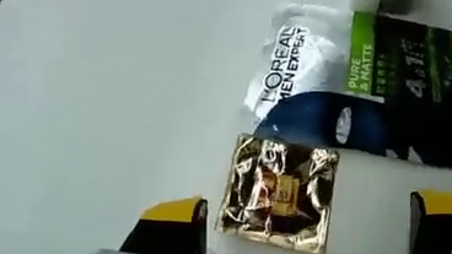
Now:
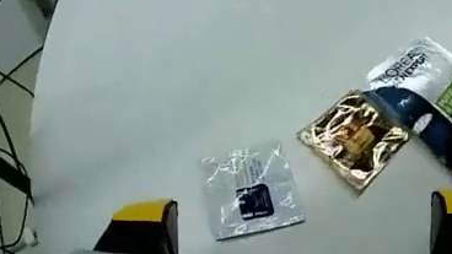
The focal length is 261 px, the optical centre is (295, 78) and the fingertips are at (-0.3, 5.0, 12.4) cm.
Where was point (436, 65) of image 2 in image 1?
[321, 36]
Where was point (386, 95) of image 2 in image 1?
[282, 117]
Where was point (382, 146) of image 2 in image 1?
[314, 183]
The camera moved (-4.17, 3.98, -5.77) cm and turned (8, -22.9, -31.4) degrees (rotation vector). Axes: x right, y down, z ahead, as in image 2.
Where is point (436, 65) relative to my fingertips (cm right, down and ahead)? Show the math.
Same point in image 1: (321, 36)
Lens distortion: large, but it mostly cancels out here
With the camera's turn undone = (321, 36) rotated by (-8, 22.9, 31.4) degrees = (442, 121)
Parallax in y = 121 - 65 = 56 px
Pixels from centre = 121 - 78 = 43 px
Depth = (focal length * move down - pixels from centre * move ahead) / parallax = (261 * 3.98 - 43 * (-5.77)) / 56 = (1038.78 - (-248.11)) / 56 = 1286.89 / 56 = 23.0 cm
Right of the camera ~ 13.9 cm
Down from the camera ~ -1.3 cm
Offset = (right, down, depth) - fingertips = (13.9, -1.3, 23.0) - (-0.3, 5.0, 12.4) = (14.2, -6.3, 10.6) cm
Between the fingers? no
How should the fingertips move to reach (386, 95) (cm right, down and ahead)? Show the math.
Same point in image 1: (282, 117)
Lens distortion: small
With the camera's turn undone = (282, 117) rotated by (-8, 22.9, 31.4) degrees = (355, 172)
Parallax in y = 172 - 95 = 77 px
Pixels from centre = 172 - 78 = 94 px
Depth = (focal length * move down - pixels from centre * move ahead) / parallax = (261 * 3.98 - 94 * (-5.77)) / 77 = (1038.78 - (-542.38)) / 77 = 1581.16 / 77 = 20.5 cm
Right of the camera ~ 7.4 cm
Down from the camera ~ 1.4 cm
Offset = (right, down, depth) - fingertips = (7.4, 1.4, 20.5) - (-0.3, 5.0, 12.4) = (7.7, -3.6, 8.1) cm
Between the fingers? no
